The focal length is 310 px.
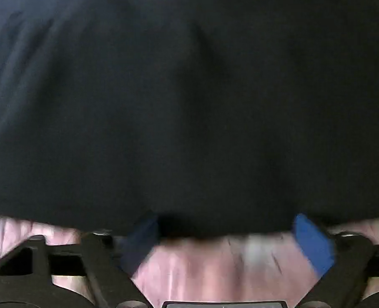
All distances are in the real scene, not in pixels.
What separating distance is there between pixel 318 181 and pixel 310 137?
1.07 inches

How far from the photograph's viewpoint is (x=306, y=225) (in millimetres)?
112

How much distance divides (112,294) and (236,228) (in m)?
0.099

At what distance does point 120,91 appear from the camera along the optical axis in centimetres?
19.6

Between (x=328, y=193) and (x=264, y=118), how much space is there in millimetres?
57

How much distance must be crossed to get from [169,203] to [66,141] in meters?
0.080

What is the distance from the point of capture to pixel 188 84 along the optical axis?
0.616 feet

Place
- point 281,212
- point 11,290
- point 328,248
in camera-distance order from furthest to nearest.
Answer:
point 281,212 > point 328,248 > point 11,290

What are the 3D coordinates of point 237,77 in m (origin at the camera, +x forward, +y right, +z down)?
(0.187, 0.029, -0.048)

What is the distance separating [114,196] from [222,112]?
0.079m

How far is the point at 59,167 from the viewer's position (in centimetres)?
18.6

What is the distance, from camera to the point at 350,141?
0.539 feet

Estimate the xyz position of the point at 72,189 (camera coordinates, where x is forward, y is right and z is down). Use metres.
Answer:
(0.176, -0.070, 0.021)

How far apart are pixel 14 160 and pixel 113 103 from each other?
82mm

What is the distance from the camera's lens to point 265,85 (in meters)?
0.182

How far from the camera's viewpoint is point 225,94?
18.5 centimetres

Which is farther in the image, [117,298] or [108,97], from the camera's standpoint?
[108,97]

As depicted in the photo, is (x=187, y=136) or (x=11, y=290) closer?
(x=11, y=290)

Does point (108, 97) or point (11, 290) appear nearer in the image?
point (11, 290)

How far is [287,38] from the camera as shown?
0.626ft

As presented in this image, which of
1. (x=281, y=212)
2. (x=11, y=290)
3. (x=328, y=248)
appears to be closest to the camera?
(x=11, y=290)

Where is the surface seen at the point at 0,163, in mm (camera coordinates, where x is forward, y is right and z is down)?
(194, -136, 6)

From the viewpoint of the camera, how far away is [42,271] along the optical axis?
73 millimetres
